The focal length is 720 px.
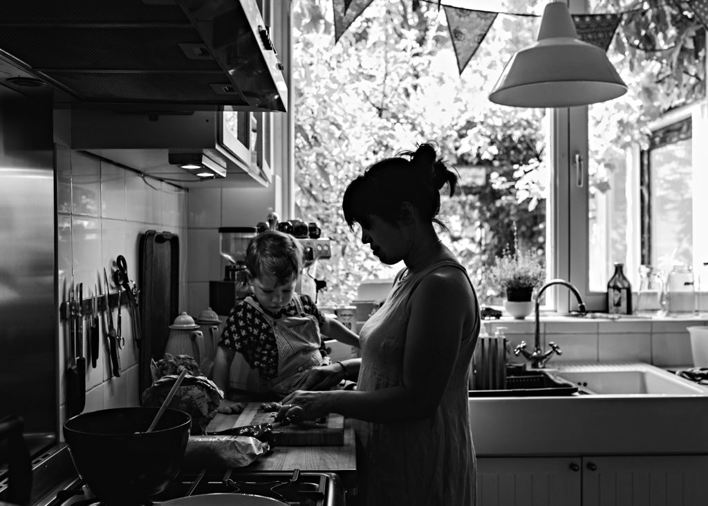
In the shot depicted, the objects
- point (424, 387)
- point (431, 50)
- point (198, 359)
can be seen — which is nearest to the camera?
point (424, 387)

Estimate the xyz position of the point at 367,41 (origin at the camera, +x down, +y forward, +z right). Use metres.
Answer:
(-0.93, 3.15, 0.06)

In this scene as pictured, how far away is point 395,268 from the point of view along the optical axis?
3.23 metres

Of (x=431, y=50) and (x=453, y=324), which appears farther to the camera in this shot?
(x=431, y=50)

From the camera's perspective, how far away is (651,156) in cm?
361

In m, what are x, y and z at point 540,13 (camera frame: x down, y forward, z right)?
(-1.03, 3.08, 0.80)

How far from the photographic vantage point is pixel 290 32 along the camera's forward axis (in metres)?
2.94

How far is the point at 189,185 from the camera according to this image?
2.44m

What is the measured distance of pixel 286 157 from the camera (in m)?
2.95

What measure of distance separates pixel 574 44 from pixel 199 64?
1.36 meters

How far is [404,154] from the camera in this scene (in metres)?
1.50

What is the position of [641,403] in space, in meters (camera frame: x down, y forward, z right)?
(0.45, 2.15, 0.86)

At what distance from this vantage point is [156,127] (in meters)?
1.44

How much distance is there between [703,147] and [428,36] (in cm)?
136

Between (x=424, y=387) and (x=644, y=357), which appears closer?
(x=424, y=387)

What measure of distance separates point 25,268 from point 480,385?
5.20 ft

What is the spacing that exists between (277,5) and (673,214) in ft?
6.80

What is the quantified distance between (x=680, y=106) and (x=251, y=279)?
2.45m

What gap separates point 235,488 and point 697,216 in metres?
2.85

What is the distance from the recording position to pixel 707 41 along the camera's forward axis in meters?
3.16

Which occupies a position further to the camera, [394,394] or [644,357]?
[644,357]

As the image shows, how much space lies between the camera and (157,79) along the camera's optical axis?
114 cm

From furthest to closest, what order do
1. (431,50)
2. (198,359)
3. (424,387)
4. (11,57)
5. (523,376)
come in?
(431,50), (523,376), (198,359), (424,387), (11,57)
